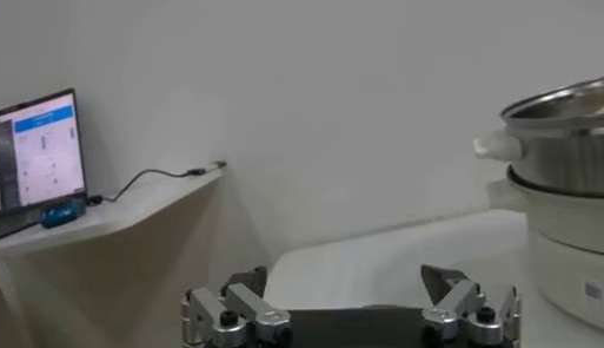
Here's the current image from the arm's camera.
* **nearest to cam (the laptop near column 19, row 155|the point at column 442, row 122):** the point at column 442, row 122
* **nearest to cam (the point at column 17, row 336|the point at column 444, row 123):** the point at column 444, row 123
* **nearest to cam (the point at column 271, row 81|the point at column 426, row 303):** the point at column 426, row 303
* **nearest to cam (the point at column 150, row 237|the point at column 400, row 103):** the point at column 400, row 103
